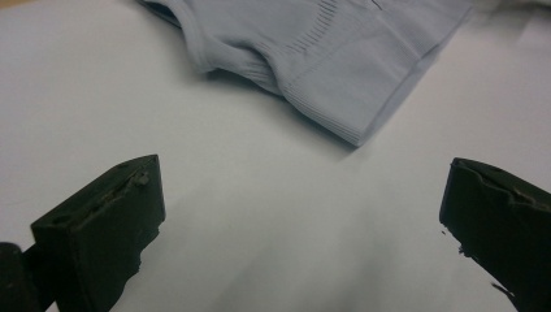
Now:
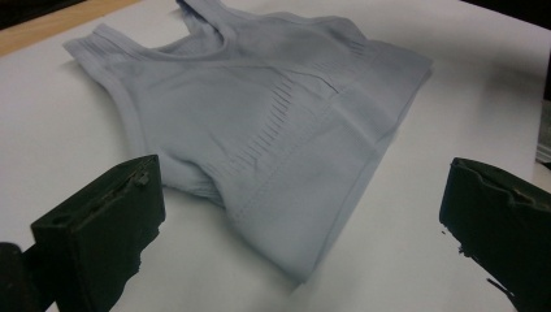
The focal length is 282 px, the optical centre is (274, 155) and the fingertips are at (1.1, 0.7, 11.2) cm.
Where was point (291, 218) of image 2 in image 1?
[341, 94]
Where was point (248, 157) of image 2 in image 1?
[297, 47]
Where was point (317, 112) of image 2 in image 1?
[363, 19]
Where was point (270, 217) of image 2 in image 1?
[322, 89]
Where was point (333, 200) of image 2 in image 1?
[379, 94]
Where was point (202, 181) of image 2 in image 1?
[254, 63]
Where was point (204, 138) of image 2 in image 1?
[256, 31]
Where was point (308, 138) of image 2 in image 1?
[354, 39]
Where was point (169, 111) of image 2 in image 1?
[222, 12]
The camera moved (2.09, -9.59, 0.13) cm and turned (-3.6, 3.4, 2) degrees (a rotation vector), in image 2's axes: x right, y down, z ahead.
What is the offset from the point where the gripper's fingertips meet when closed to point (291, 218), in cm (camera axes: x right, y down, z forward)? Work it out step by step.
Same point in image 1: (341, 94)
Lens distortion: small
With the camera's turn undone = (341, 94) rotated by (3.6, -3.4, -2) degrees = (322, 74)
Parallax in y = 74 - 218 = -144 px
Pixels from centre = 74 - 155 = -81 px
Depth = (focal length * move down - pixels from centre * move ahead) / parallax = (282 * (-9.59) - (-81) * 0.13) / (-144) = (-2704.38 - (-10.53)) / (-144) = -2693.85 / (-144) = 18.7 cm
Right of the camera = (x - centre x) * depth / focal length = (291 - 274) * 18.7 / 282 = 1.1 cm
Down from the camera = (y - centre y) * depth / focal length = (218 - 155) * 18.7 / 282 = 4.2 cm
Offset = (right, down, depth) - fingertips = (1.1, 4.2, 18.7) - (1.1, 0.7, 11.2) = (0.0, 3.5, 7.5) cm
Would the fingertips close on that exact spot? no
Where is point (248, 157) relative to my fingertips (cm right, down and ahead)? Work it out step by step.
Same point in image 1: (297, 47)
Lens distortion: small
With the camera's turn undone = (297, 47) rotated by (3.6, -3.4, -2) degrees = (276, 26)
Parallax in y = 26 - 157 = -131 px
Pixels from centre = 26 - 155 = -129 px
Depth = (focal length * move down - pixels from centre * move ahead) / parallax = (282 * (-9.59) - (-129) * 0.13) / (-131) = (-2704.38 - (-16.77)) / (-131) = -2687.61 / (-131) = 20.5 cm
Right of the camera = (x - centre x) * depth / focal length = (248 - 274) * 20.5 / 282 = -1.9 cm
Down from the camera = (y - centre y) * depth / focal length = (157 - 155) * 20.5 / 282 = 0.1 cm
Offset = (right, down, depth) - fingertips = (-1.9, 0.1, 20.5) - (1.1, 0.7, 11.2) = (-3.0, -0.6, 9.3) cm
Would the fingertips close on that exact spot? no
